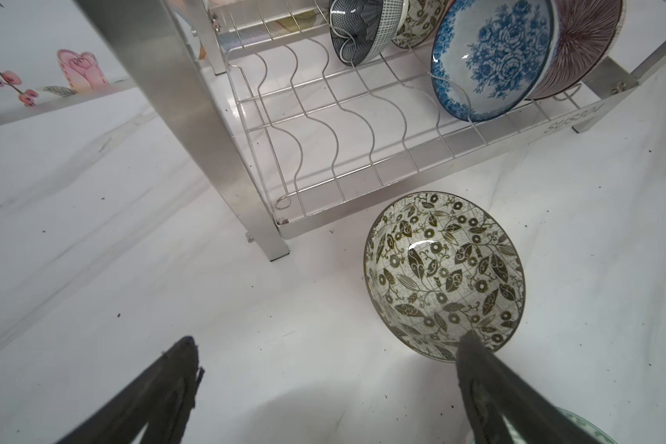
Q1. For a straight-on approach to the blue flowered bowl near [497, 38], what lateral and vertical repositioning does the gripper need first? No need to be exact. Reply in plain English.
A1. Slide 180mm right and 108mm up.

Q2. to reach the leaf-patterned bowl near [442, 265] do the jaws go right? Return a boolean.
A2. true

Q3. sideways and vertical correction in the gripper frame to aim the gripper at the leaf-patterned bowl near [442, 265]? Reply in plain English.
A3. It's 108mm right and 70mm down in the gripper's frame.

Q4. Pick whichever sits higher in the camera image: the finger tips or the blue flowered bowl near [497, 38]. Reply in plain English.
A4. The blue flowered bowl near [497, 38] is higher in the camera image.

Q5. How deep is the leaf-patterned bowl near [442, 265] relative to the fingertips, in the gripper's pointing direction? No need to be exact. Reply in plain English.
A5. 131mm along the approach axis.

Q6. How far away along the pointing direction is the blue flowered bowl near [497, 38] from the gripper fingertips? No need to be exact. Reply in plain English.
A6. 252mm.

